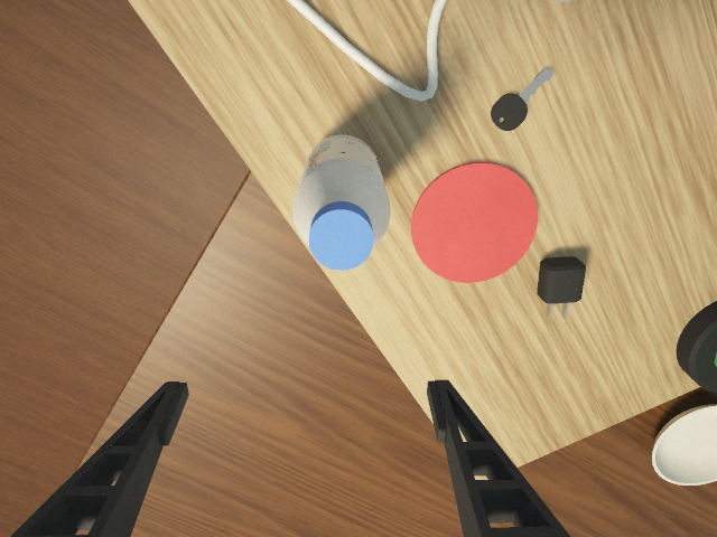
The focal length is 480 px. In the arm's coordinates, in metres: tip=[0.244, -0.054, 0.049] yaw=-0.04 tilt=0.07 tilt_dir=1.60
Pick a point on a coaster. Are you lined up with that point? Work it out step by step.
Coaster: pixel (474, 222)
Going straight down, the gripper lands at: (323, 249)
Offset right in the picture ≈ 0.109 m
Offset up in the picture ≈ -0.024 m (measured in the arm's xy plane; from this camera angle, the point appears above the landing spot)
Picture right, in the arm's axes = (cos(yaw), sin(yaw)) = (cos(-0.04), sin(-0.04)) = (0.999, -0.040)
Picture up, in the arm's axes = (-sin(yaw), cos(yaw)) = (0.040, 0.999)
Move = offset right * picture right + offset up * picture up = 0.109 * (0.999, -0.040) + (-0.024) * (0.040, 0.999) = (0.108, -0.028) m
Target = tip + move = (0.244, -0.054) + (0.108, -0.028) = (0.352, -0.082) m
Length of the move = sqrt(0.108^2 + (-0.028)^2) = 0.112 m
Lined up (within 0.02 m)? 0.112 >= 0.02, so no
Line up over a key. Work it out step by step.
Key: pixel (517, 103)
Going straight down, the gripper lands at: (323, 249)
Offset right in the picture ≈ 0.128 m
Offset up in the picture ≈ 0.061 m
Picture right, in the arm's axes = (cos(yaw), sin(yaw)) = (cos(-0.04), sin(-0.04)) = (0.999, -0.040)
Picture up, in the arm's axes = (-sin(yaw), cos(yaw)) = (0.040, 0.999)
Move = offset right * picture right + offset up * picture up = 0.128 * (0.999, -0.040) + 0.061 * (0.040, 0.999) = (0.130, 0.056) m
Target = tip + move = (0.244, -0.054) + (0.130, 0.056) = (0.374, 0.002) m
Length of the move = sqrt(0.130^2 + 0.056^2) = 0.142 m
Lined up already (within 0.02 m)? 0.142 >= 0.02, so no
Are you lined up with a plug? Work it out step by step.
Plug: pixel (560, 282)
Going straight down, the gripper lands at: (323, 249)
Offset right in the picture ≈ 0.175 m
Offset up in the picture ≈ -0.065 m
Picture right, in the arm's axes = (cos(yaw), sin(yaw)) = (cos(-0.04), sin(-0.04)) = (0.999, -0.040)
Picture up, in the arm's axes = (-sin(yaw), cos(yaw)) = (0.040, 0.999)
Move = offset right * picture right + offset up * picture up = 0.175 * (0.999, -0.040) + (-0.065) * (0.040, 0.999) = (0.172, -0.072) m
Target = tip + move = (0.244, -0.054) + (0.172, -0.072) = (0.416, -0.126) m
Length of the move = sqrt(0.172^2 + (-0.072)^2) = 0.186 m
Lined up (within 0.02 m)? 0.186 >= 0.02, so no
